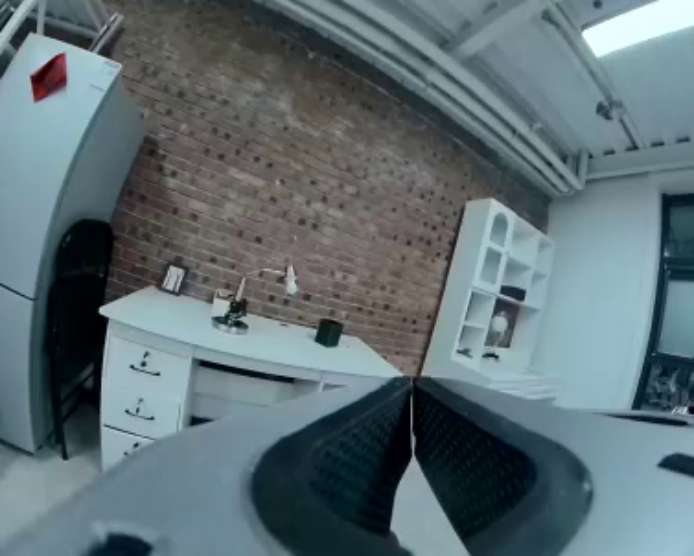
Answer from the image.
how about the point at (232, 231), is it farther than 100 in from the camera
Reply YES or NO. NO.
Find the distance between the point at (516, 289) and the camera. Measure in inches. 74.6 in.
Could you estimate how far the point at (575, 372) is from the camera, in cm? 185.8 cm.
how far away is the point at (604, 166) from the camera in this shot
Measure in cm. 185.1 cm.
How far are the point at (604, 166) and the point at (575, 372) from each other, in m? 2.040 m.
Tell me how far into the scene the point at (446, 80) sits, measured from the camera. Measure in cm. 149.7 cm.
